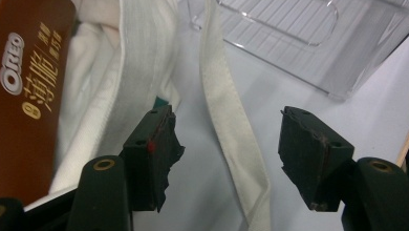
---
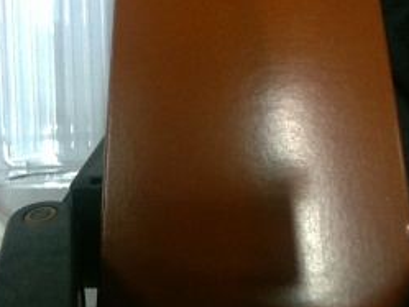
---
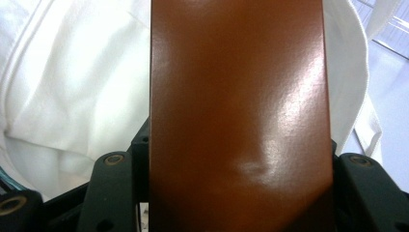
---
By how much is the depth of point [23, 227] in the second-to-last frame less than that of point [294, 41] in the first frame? 4.9 inches
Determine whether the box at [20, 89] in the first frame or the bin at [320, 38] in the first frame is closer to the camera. the box
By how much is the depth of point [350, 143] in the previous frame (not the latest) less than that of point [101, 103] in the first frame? 2.2 inches
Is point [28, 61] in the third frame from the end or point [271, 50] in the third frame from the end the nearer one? point [28, 61] in the third frame from the end
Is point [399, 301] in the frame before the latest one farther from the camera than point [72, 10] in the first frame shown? no
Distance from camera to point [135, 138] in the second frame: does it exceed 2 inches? yes
